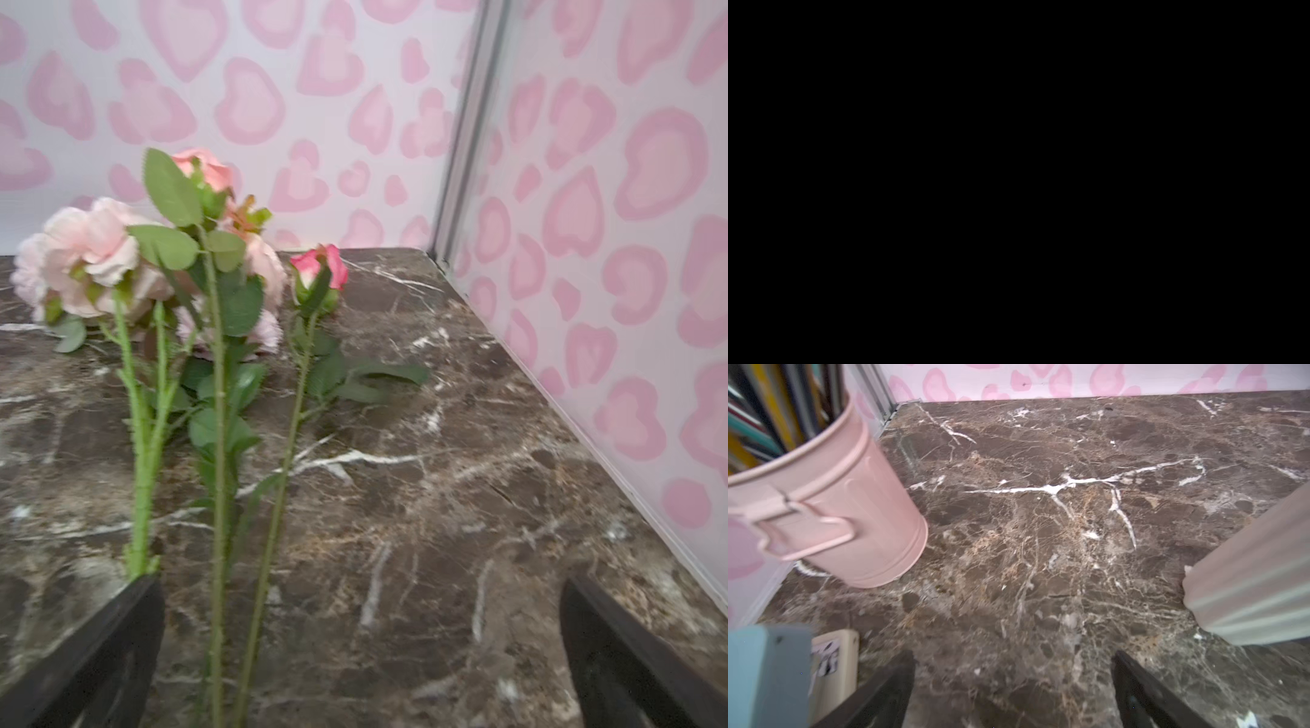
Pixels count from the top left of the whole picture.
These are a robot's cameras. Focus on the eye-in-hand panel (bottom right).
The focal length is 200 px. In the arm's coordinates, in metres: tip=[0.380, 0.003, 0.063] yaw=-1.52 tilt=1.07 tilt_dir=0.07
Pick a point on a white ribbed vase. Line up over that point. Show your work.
White ribbed vase: at (1247, 577)
Going straight down, the gripper lands at: (1016, 671)
Error right in the image ≈ 0.126 m
Error up in the image ≈ 0.035 m
Image right, in the arm's axes = (cos(yaw), sin(yaw)) = (cos(-1.52), sin(-1.52)) = (0.051, -0.999)
Image up, in the arm's axes = (-sin(yaw), cos(yaw)) = (0.999, 0.051)
Move = error right * image right + error up * image up = 0.126 * (0.051, -0.999) + 0.035 * (0.999, 0.051) = (0.041, -0.124) m
New position = tip + move = (0.380, 0.003) + (0.041, -0.124) = (0.421, -0.121) m
Length of the move = sqrt(0.041^2 + (-0.124)^2) = 0.131 m
Already lined up (within 0.02 m)? 0.131 >= 0.02, so no
